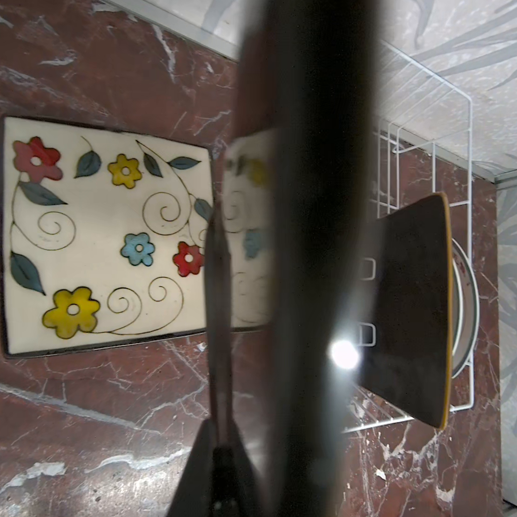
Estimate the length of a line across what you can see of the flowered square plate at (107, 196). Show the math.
True span: about 21.0 cm
Opposite edges: (106, 130), (107, 345)
Apparent span = sqrt((107 - 106)^2 + (345 - 130)^2) = 215 px
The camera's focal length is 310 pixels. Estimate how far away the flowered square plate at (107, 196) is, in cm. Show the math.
Depth = focal length * true span / apparent span = 310 * 21.0 / 215 = 30.3 cm
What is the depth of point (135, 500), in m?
0.34
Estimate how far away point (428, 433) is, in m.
0.58
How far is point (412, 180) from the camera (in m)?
0.61
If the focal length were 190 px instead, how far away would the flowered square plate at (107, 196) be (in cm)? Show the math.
Depth = focal length * true span / apparent span = 190 * 21.0 / 215 = 18.6 cm
